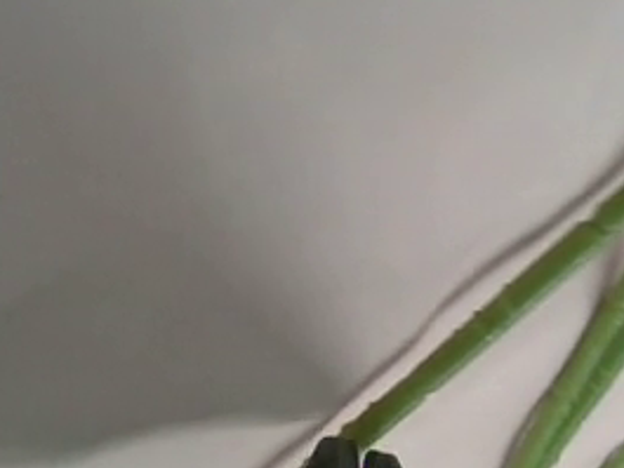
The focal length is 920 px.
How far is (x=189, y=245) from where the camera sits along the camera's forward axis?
11.1 centimetres

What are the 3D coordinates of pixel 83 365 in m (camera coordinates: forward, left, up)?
(0.118, 0.029, -0.017)

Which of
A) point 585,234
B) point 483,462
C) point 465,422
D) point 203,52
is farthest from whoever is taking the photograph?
point 483,462

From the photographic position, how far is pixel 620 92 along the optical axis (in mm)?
134

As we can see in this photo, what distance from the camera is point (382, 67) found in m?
0.105

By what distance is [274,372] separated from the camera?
0.459 feet

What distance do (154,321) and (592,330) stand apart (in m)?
0.101

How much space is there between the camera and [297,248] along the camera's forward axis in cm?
12.1

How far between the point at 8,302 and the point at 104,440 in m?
0.036

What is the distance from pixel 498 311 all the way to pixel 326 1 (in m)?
0.076

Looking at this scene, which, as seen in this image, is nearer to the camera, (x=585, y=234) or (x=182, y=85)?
(x=182, y=85)

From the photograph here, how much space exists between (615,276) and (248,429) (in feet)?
0.254

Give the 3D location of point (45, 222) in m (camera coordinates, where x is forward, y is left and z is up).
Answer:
(0.098, 0.028, 0.001)

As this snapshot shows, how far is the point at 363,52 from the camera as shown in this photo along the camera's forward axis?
0.102 m

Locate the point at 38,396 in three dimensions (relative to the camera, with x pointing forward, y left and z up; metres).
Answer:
(0.118, 0.035, -0.021)

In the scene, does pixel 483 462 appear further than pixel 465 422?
Yes

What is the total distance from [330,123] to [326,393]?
0.190 ft

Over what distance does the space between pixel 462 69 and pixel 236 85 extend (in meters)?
0.030

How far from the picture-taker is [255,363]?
0.444 ft

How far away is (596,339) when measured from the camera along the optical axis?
0.187 metres

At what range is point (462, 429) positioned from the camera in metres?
0.186

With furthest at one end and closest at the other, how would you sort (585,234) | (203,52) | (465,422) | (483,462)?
(483,462)
(465,422)
(585,234)
(203,52)
